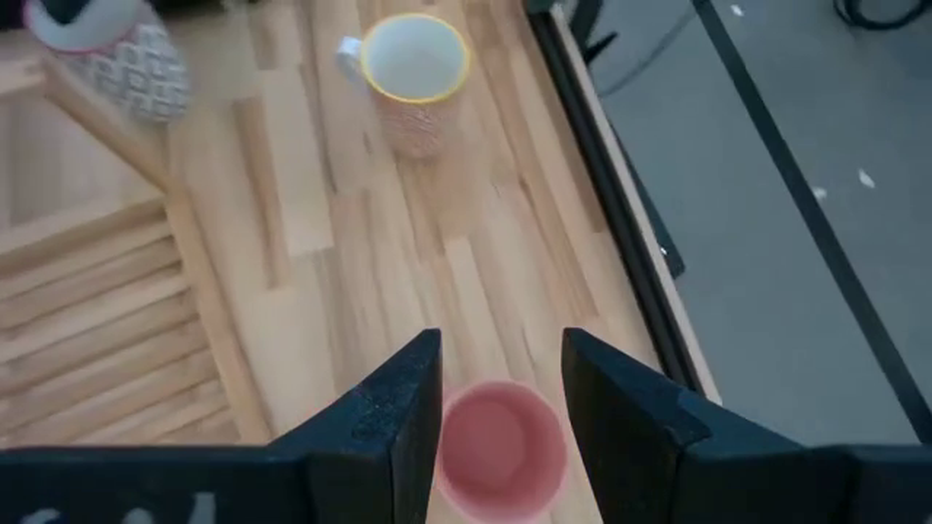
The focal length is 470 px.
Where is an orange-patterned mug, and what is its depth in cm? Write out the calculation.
Location: (409, 57)
Edge pixels: (374, 106), (466, 47)
Size in the image = √((466 - 374)² + (106 - 47)²) = 109 px
Physical size ≈ 9.0 cm
Depth = focal length × physical size / size in the image = 470 × 9.0 / 109 = 38.8 cm
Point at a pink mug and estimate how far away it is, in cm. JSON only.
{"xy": [503, 444], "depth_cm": 38.4}
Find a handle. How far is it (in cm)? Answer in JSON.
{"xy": [351, 44], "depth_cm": 38.4}
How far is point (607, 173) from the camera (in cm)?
46.3
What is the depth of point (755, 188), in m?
1.517
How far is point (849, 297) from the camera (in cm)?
142.9
